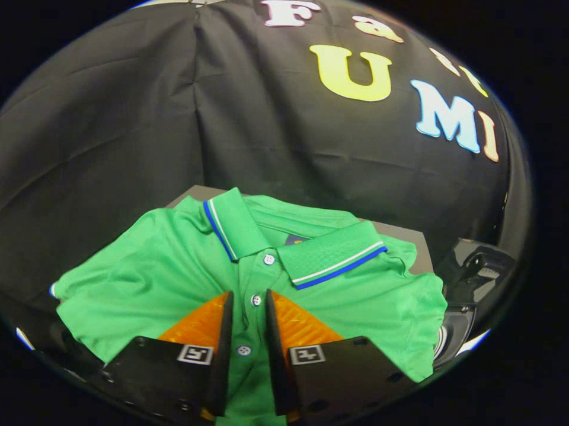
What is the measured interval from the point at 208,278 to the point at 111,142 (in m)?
0.56

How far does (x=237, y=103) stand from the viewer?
597mm

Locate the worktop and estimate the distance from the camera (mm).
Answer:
(396, 231), 242 mm

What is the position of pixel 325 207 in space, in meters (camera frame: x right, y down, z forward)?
(0.184, -0.030, 0.862)

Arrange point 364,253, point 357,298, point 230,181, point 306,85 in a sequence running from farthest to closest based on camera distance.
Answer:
point 230,181 > point 306,85 > point 364,253 > point 357,298

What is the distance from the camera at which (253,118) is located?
645 mm

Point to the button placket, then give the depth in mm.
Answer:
[255,300], 137 mm

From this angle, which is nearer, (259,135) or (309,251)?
(309,251)

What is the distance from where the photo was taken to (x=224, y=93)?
1.842 feet

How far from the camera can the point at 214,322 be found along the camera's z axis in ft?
0.29

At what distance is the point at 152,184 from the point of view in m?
0.54

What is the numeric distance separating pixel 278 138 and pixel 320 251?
0.65m

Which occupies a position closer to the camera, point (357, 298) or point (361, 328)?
point (361, 328)

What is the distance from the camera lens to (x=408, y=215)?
0.77 meters

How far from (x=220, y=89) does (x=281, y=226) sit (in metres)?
0.68

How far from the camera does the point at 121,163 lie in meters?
0.41

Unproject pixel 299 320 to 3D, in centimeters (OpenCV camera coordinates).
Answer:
(1.1, 7.2, 9.7)

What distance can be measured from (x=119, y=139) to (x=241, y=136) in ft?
1.46

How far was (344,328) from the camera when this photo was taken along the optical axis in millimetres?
117

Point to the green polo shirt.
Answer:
(153, 278)
